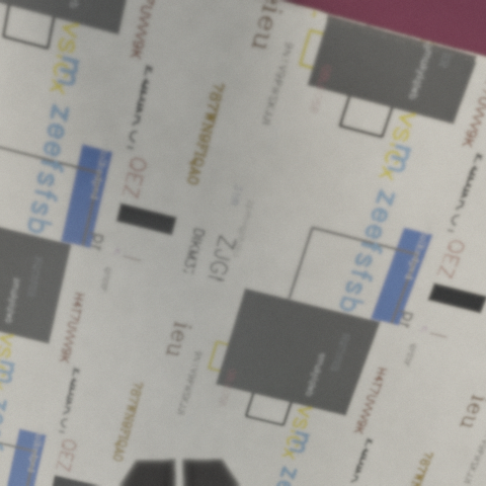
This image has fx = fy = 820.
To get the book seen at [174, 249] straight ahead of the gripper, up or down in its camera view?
up
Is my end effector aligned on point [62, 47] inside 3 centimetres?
no
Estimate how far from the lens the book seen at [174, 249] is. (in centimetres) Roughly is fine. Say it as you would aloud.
sixteen centimetres
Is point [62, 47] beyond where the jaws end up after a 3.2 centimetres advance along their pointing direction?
yes
